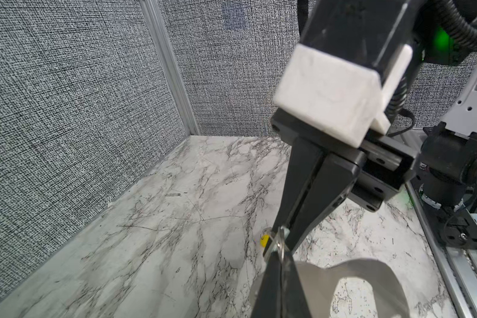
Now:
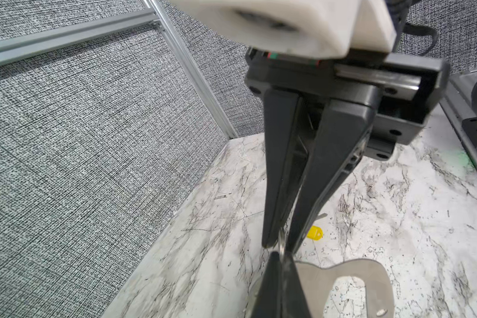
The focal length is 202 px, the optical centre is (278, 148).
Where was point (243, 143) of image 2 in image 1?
[207, 142]
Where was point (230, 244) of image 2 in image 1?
[181, 248]
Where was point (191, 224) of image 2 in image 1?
[132, 220]
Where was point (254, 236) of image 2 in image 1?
[211, 242]
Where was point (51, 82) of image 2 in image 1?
out of view
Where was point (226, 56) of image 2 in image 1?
[208, 50]
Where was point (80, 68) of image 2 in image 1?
[24, 3]
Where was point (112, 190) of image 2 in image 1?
[30, 162]
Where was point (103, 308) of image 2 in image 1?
out of view
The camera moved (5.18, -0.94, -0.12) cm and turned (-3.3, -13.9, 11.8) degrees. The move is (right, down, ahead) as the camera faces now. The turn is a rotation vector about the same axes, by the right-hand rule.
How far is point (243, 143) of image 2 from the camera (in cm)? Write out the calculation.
In image 1: (207, 142)
Lens distortion: small
With the camera's turn undone = (207, 142) rotated by (3.3, 13.9, -11.8) degrees = (257, 140)
Disparity in x = 257 - 243 = 14 px
Pixels from centre = 257 - 278 = -21 px
Depth = (focal length * move right - pixels from centre * move ahead) / disparity = (202 * 5.18 - (-21) * (-0.12)) / 14 = (1046.36 - 2.52) / 14 = 1043.84 / 14 = 74.6 cm
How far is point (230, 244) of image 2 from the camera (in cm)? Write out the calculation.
In image 1: (181, 248)
Lens distortion: small, but non-square pixels can throw off triangulation
Depth: about 42.6 cm
